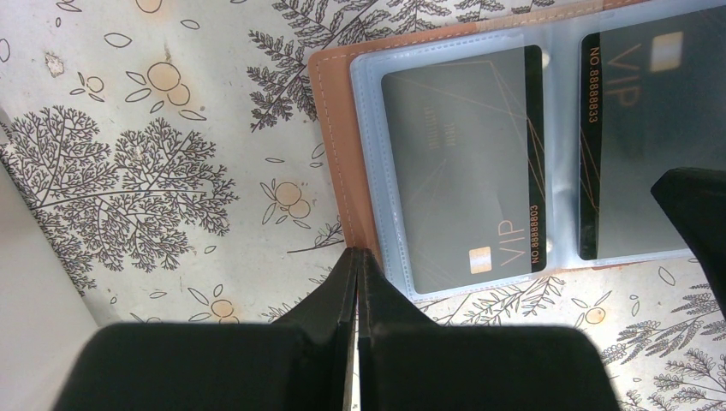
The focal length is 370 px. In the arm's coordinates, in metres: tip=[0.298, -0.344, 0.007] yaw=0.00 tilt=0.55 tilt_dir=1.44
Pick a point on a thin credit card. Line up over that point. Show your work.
Thin credit card: at (465, 119)
Going straight down, the gripper lands at: (358, 250)
Offset right in the image ≈ 0.036 m
Offset up in the image ≈ 0.054 m
Image right, in the arm's axes = (cos(yaw), sin(yaw)) = (cos(0.00), sin(0.00)) = (1.000, 0.000)
Image up, in the arm's axes = (-sin(yaw), cos(yaw)) = (0.000, 1.000)
Move = offset right × image right + offset up × image up = 0.036 × (1.000, 0.000) + 0.054 × (0.000, 1.000) = (0.036, 0.054) m
New position = tip + move = (0.298, -0.344) + (0.036, 0.054) = (0.334, -0.290) m
Length of the move = √(0.036² + 0.054²) = 0.065 m
Lined up before moving (within 0.02 m)? 0.065 ≥ 0.02, so no
